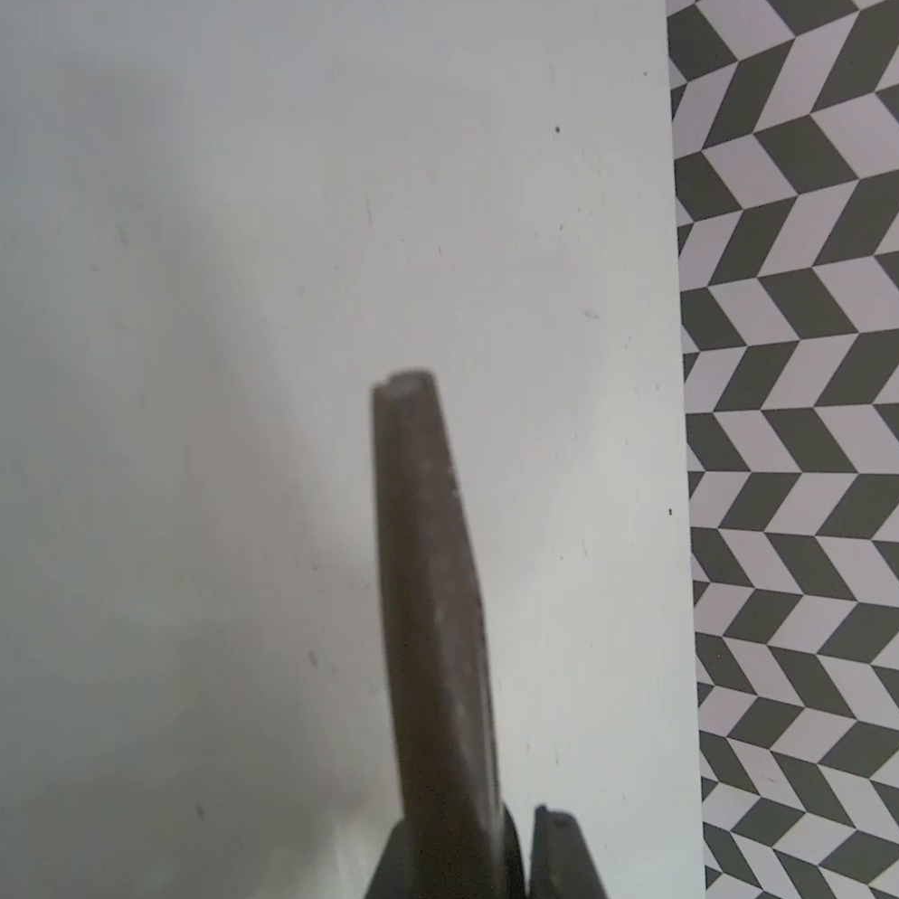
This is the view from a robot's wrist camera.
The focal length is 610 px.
**Question:** Which side of the fingers is the gripped pliers near (430, 582) on, and how far over?
**Answer:** left 0.5cm

**Question:** How far is the gripped pliers near (430, 582) from the tool's pointing line, up or down, in the wrist camera image?
**Answer:** up 5.1cm

